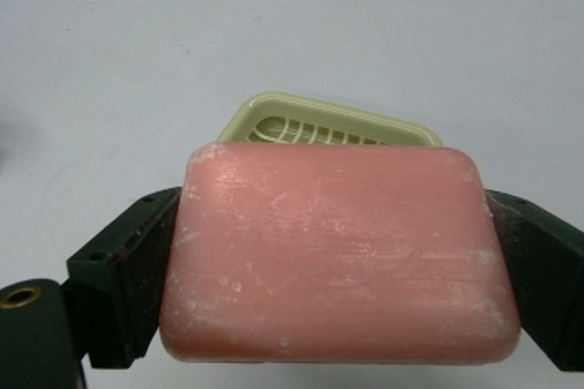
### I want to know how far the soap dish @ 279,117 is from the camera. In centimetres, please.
22 centimetres

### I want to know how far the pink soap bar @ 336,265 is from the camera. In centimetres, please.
7 centimetres

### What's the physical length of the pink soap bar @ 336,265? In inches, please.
3 inches

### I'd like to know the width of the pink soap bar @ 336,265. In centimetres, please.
5 centimetres

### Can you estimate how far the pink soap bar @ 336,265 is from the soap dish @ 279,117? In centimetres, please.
16 centimetres

